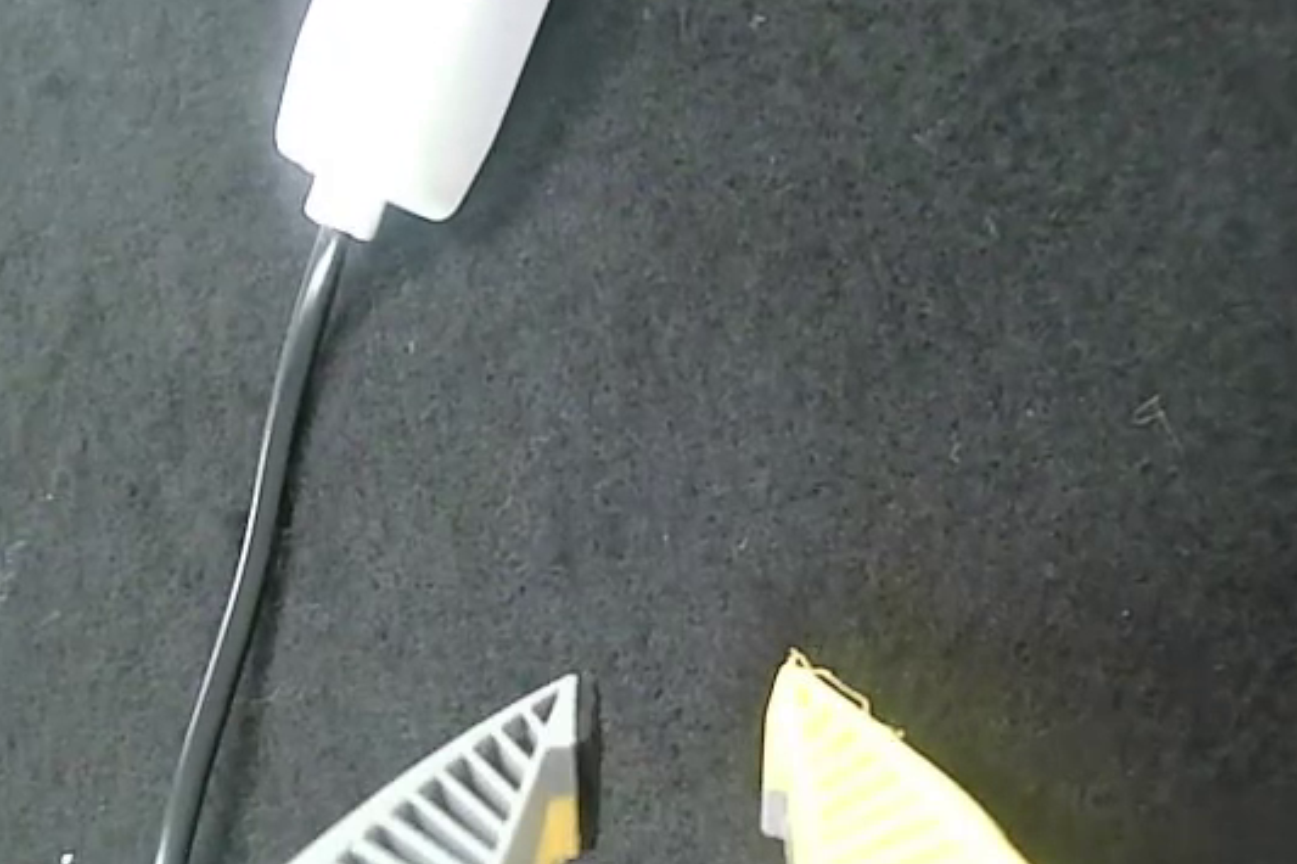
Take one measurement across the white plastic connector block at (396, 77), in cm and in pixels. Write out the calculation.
Real size ≈ 3.4 cm
Endpoints: (299, 40), (503, 118)
Size in the image = √((503 − 299)² + (118 − 40)²) = 218 px
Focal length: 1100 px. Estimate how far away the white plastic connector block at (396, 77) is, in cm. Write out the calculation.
Distance = focal length × real size / size in the image = 1100 × 3.4 / 218 = 17.2 cm
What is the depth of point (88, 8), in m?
0.229
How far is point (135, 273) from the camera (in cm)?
21.1
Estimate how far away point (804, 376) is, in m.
0.158
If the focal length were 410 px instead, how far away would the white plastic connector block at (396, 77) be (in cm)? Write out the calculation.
Distance = focal length × real size / size in the image = 410 × 3.4 / 218 = 6.4 cm
